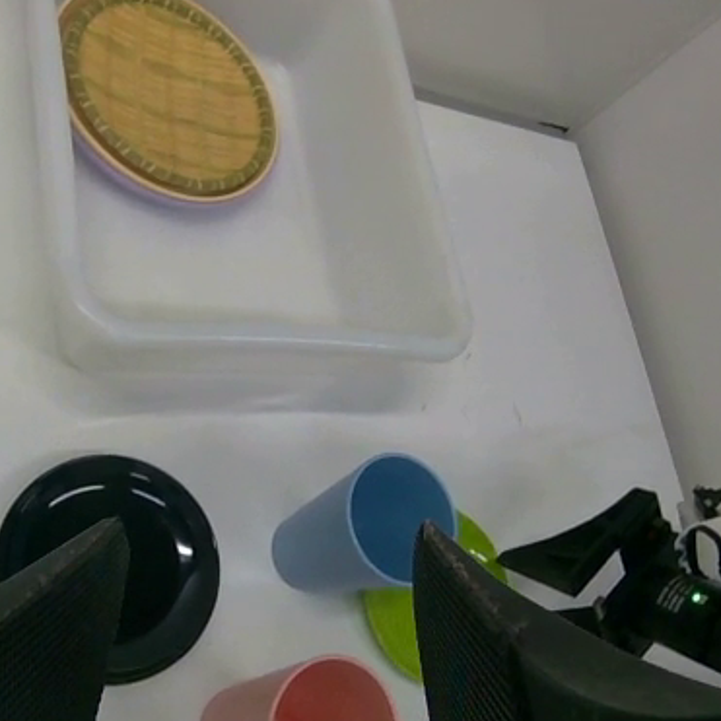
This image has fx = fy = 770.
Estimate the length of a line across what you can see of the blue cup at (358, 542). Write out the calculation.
True size ≈ 13.2 cm
Opposite edges: (296, 587), (442, 484)
Apparent size = √((442 − 296)² + (587 − 484)²) = 179 px
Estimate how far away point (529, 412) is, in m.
0.769
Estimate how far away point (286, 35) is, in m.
0.702
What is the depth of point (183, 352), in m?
0.455
